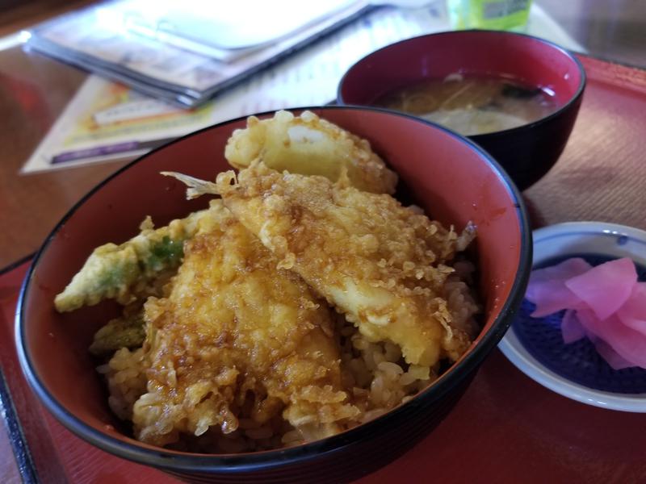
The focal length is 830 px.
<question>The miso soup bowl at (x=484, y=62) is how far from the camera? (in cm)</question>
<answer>40.5 cm.</answer>
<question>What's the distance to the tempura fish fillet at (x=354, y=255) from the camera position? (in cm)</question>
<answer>25.8 cm.</answer>
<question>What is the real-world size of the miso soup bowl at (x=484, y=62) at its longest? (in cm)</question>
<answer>10.2 cm.</answer>
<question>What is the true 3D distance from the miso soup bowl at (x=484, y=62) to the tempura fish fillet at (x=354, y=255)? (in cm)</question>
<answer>18.7 cm.</answer>
